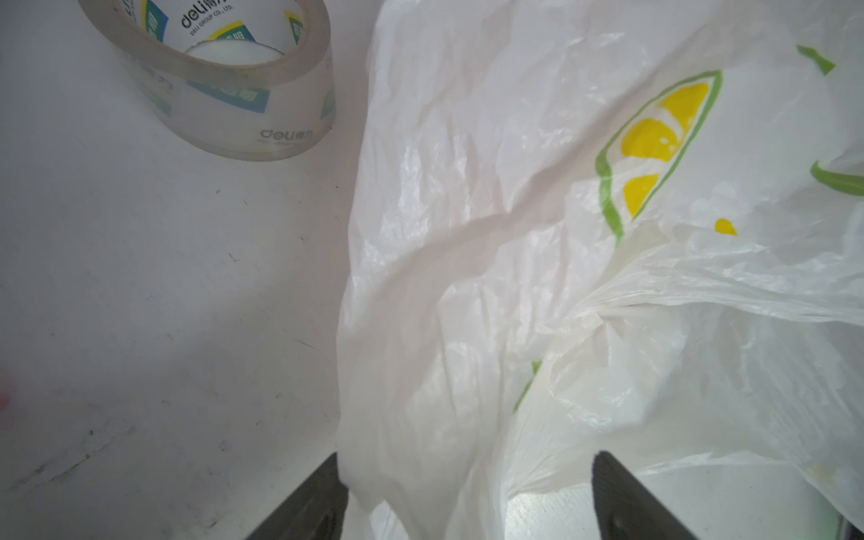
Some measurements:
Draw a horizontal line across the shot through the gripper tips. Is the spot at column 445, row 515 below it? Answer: Yes.
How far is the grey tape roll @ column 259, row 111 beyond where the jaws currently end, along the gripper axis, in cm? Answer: The gripper's remaining advance to be level with the grey tape roll @ column 259, row 111 is 11.6cm.
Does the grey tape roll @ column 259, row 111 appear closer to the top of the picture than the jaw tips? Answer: Yes.
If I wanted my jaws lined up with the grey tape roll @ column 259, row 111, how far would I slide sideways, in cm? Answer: Measured left/right from the fingertips, the grey tape roll @ column 259, row 111 sits 10.0cm left.
